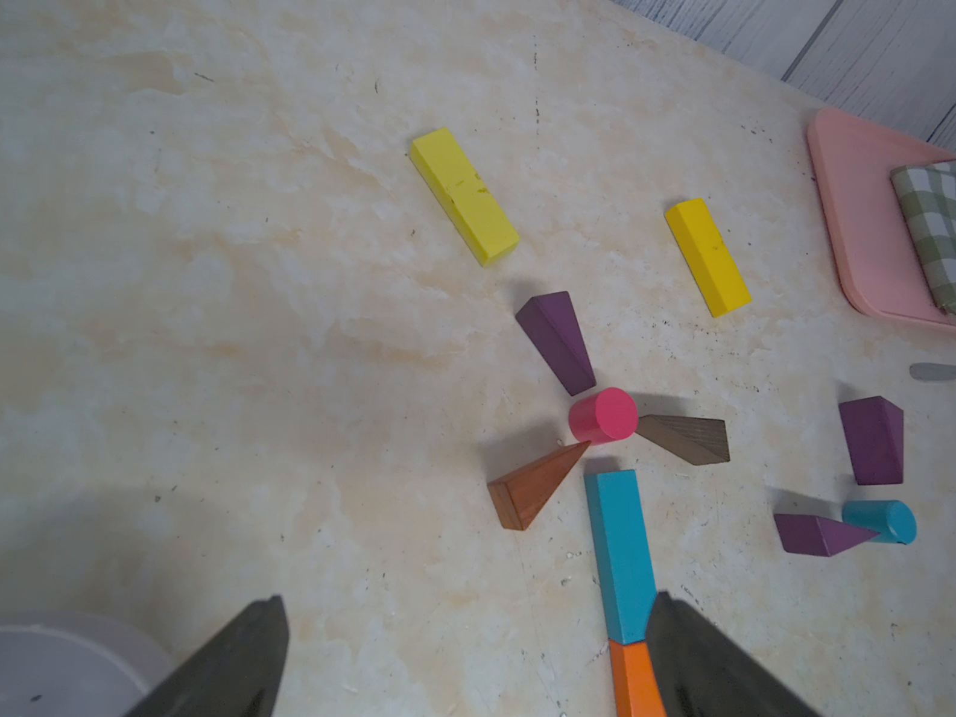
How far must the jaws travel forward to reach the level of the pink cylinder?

The pink cylinder: 143mm.

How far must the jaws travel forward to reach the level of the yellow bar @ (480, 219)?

The yellow bar @ (480, 219): 219mm.

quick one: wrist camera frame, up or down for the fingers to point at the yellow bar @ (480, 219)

Move the hand up.

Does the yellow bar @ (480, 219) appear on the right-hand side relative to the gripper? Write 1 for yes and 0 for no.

1

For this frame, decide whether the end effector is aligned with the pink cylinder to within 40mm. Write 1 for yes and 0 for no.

0

